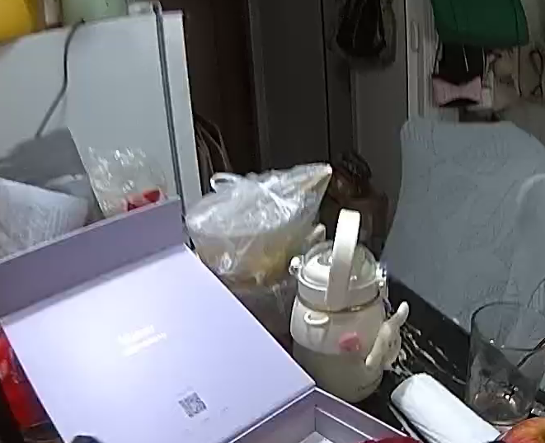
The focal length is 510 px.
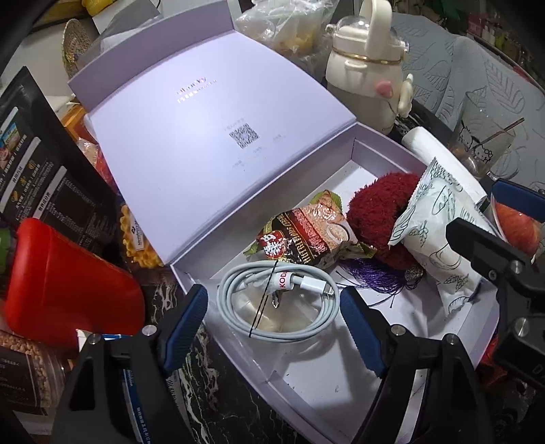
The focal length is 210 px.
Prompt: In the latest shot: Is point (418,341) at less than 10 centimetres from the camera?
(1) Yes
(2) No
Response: (1)

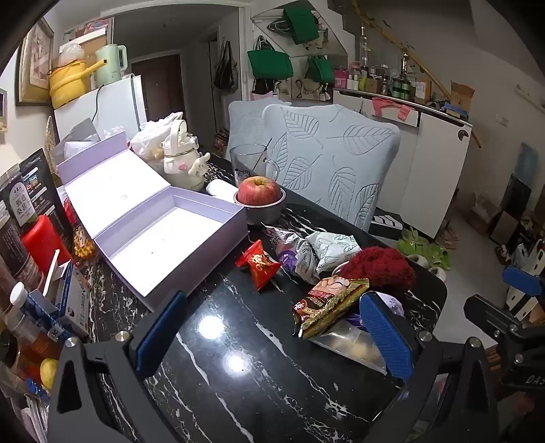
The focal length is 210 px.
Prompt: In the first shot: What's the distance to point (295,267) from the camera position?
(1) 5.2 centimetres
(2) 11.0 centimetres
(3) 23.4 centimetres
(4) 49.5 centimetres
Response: (4)

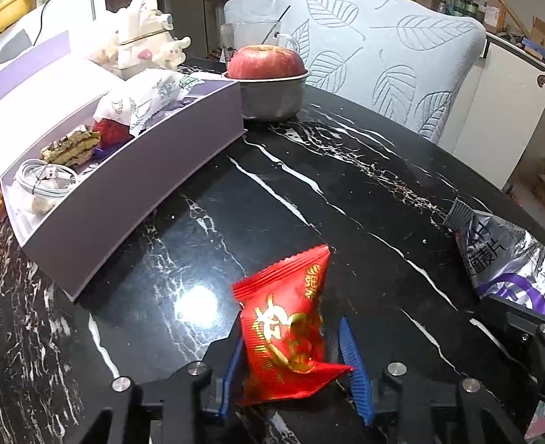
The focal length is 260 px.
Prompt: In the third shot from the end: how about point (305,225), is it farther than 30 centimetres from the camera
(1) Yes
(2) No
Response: (2)

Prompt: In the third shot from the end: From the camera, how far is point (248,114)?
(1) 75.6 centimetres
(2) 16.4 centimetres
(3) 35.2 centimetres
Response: (2)

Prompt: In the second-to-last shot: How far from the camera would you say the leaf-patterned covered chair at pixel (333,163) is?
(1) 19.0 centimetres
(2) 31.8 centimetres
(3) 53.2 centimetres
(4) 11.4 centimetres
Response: (3)

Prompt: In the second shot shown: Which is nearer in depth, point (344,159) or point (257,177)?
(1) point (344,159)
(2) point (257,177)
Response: (2)

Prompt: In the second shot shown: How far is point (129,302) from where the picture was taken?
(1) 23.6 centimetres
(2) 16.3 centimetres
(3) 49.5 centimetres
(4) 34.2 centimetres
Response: (2)

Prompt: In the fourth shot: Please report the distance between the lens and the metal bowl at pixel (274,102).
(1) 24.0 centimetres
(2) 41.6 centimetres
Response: (1)

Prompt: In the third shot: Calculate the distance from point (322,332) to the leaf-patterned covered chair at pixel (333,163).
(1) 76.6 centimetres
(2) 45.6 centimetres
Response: (2)

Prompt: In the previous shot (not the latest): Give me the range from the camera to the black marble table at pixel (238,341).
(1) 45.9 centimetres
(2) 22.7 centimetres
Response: (2)

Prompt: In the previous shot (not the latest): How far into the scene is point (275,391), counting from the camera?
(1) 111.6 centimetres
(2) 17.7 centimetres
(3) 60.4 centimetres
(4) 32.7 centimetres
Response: (2)

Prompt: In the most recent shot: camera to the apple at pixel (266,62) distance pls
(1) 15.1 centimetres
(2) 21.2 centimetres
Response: (2)

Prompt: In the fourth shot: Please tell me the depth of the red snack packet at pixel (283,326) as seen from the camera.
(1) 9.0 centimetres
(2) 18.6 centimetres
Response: (1)

